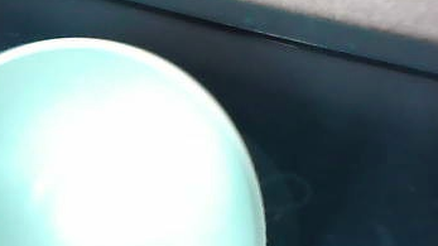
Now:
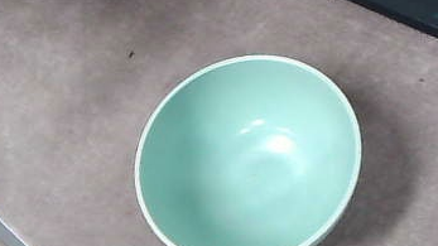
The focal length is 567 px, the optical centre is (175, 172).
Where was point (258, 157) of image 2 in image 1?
out of view
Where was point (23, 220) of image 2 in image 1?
out of view
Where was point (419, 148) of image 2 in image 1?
out of view
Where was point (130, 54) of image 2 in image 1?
out of view
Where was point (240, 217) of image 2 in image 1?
out of view
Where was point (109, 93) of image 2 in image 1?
out of view
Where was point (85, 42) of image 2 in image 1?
out of view
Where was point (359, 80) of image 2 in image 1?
out of view
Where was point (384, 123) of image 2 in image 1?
out of view
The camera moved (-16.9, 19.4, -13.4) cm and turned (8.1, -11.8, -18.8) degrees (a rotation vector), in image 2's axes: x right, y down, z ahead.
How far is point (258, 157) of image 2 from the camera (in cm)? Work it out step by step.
In image 1: out of view, so can't triangulate
Depth by eye: about 34.8 cm
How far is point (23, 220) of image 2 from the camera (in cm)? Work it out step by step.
In image 1: out of view, so can't triangulate
Depth by eye: about 39.7 cm
